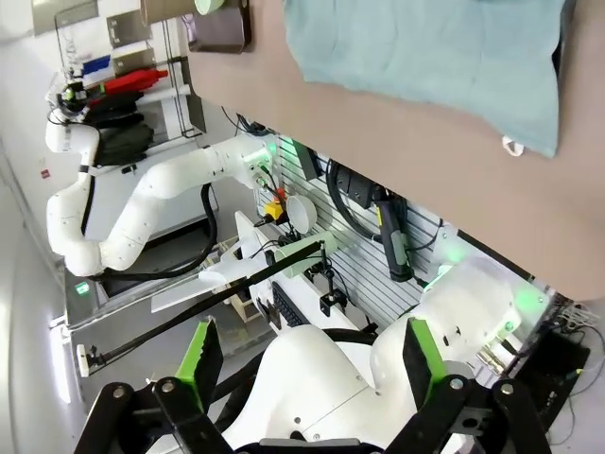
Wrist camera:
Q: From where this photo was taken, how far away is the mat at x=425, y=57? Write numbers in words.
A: thirty-one centimetres
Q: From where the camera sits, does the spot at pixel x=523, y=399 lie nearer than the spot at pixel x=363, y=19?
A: yes
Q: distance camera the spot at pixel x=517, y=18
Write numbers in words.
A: twenty-one centimetres
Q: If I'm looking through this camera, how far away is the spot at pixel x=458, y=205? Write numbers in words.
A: thirty-eight centimetres
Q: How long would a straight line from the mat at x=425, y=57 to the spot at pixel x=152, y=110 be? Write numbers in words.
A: four hundred fifteen centimetres
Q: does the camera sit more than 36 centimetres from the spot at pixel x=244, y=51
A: yes
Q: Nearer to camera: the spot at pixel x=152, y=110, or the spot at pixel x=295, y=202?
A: the spot at pixel x=295, y=202
